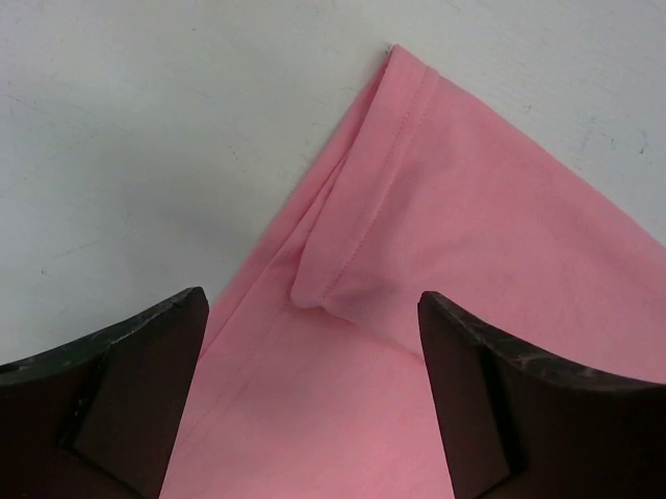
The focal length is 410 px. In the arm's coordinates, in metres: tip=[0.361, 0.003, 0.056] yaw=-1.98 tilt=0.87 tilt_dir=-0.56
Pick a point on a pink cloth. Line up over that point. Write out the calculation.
Pink cloth: at (427, 194)
Where the gripper would land: (299, 287)
Error right in the picture ≈ 0.061 m
Error up in the picture ≈ 0.044 m
Picture right, in the arm's axes = (cos(yaw), sin(yaw)) = (cos(-1.98), sin(-1.98)) = (-0.398, -0.917)
Picture up, in the arm's axes = (-sin(yaw), cos(yaw)) = (0.917, -0.398)
Move = error right · picture right + error up · picture up = 0.061 · (-0.398, -0.917) + 0.044 · (0.917, -0.398) = (0.016, -0.073) m
Goal = tip + move = (0.361, 0.003) + (0.016, -0.073) = (0.377, -0.070) m
Length of the move = √(0.016² + (-0.073)²) = 0.075 m
Lined up already (within 0.02 m)? 0.075 ≥ 0.02, so no
